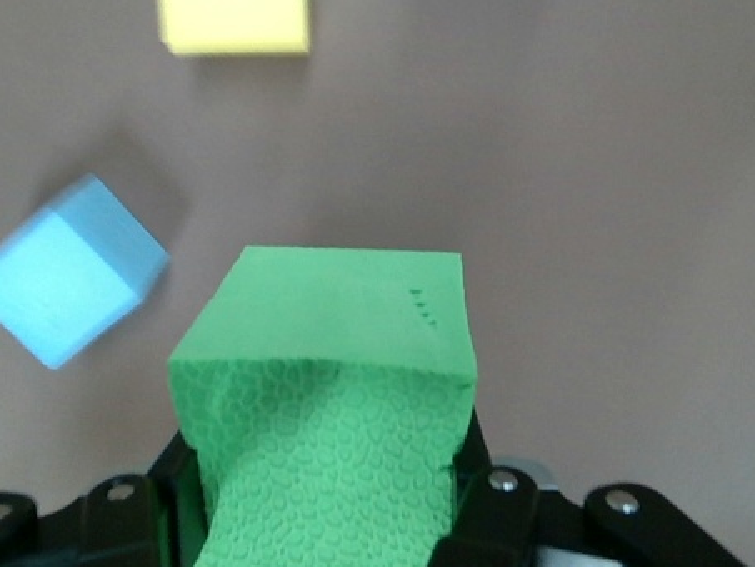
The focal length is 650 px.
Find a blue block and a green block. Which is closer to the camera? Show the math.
Blue block: at (62, 270), depth ≈ 30.7 cm
Green block: at (332, 427), depth ≈ 12.2 cm
Compare the depths: 12.2 < 30.7
Closer: green block
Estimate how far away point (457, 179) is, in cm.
36.3
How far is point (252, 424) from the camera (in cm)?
12.3
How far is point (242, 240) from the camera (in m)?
0.365
